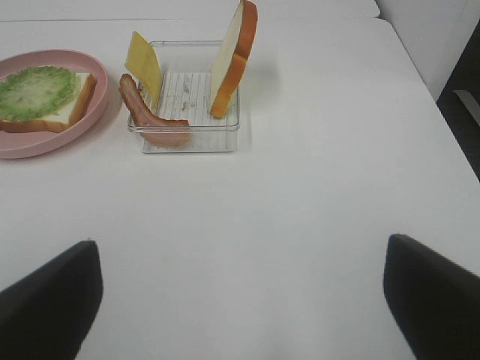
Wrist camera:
Someone behind the camera has a finger on the bread slice near (232, 56). Should I tell them to slide it right or left to reach the bacon strip near (142, 115)?

left

Which way would a fan aimed from the bacon strip near (142, 115) at the bread slice near (232, 56) push the air, right or left as seen by the camera?

right

